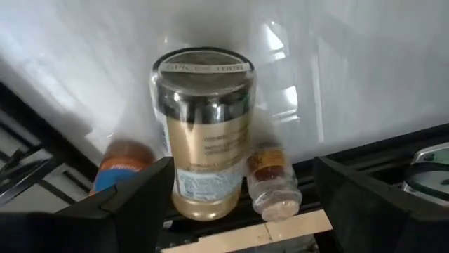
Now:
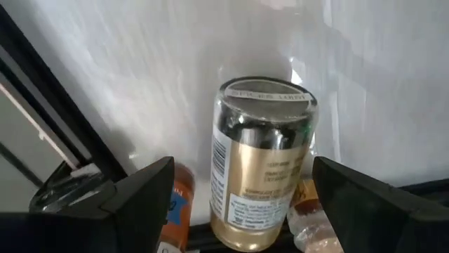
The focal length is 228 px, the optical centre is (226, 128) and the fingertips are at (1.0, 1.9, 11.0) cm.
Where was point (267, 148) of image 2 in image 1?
[207, 123]
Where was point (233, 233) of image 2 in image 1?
[189, 205]
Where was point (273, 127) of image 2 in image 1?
[210, 101]
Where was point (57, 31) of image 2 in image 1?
out of view
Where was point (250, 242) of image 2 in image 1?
[209, 212]
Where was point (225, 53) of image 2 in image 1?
[164, 24]
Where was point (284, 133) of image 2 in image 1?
[223, 105]
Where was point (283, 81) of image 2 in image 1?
[225, 50]
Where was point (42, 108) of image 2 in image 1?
out of view
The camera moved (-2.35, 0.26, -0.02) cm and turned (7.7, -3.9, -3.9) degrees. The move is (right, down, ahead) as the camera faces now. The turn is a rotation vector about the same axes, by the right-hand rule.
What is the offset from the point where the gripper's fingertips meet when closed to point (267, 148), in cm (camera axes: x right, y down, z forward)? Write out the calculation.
Match in image 1: (207, 123)
Lens distortion: small
With the camera's turn undone = (207, 123) rotated by (-7.7, 3.9, 3.9) degrees = (222, 153)
Parallax in x = 222 - 267 = -45 px
Pixels from centre = 222 - 226 = -4 px
Depth = (focal length * move right - pixels from centre * move ahead) / parallax = (228 * (-2.35) - (-4) * (-0.02)) / (-45) = (-535.8 - 0.08) / (-45) = -535.88 / (-45) = 11.9 cm
Right of the camera = (x - centre x) * depth / focal length = (267 - 226) * 11.9 / 228 = 2.1 cm
Down from the camera = (y - centre y) * depth / focal length = (148 - 128) * 11.9 / 228 = 1.0 cm
From the fingertips = (right, down, depth) - fingertips = (2.1, 1.0, 11.9) - (1.0, 1.9, 11.0) = (1.1, -0.9, 0.9) cm
Between the fingers? maybe
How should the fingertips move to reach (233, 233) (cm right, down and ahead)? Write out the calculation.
Match in image 1: (189, 205)
Lens distortion: small
With the camera's turn undone = (189, 205) rotated by (-7.7, 3.9, 3.9) degrees = (197, 238)
Parallax in x = 197 - 233 = -36 px
Pixels from centre = 197 - 226 = -29 px
Depth = (focal length * move right - pixels from centre * move ahead) / parallax = (228 * (-2.35) - (-29) * (-0.02)) / (-36) = (-535.8 - 0.58) / (-36) = -536.38 / (-36) = 14.9 cm
Right of the camera = (x - centre x) * depth / focal length = (233 - 226) * 14.9 / 228 = 0.5 cm
Down from the camera = (y - centre y) * depth / focal length = (233 - 128) * 14.9 / 228 = 6.9 cm
From the fingertips = (right, down, depth) - fingertips = (0.5, 6.9, 14.9) - (1.0, 1.9, 11.0) = (-0.5, 5.0, 3.9) cm
Between the fingers? no
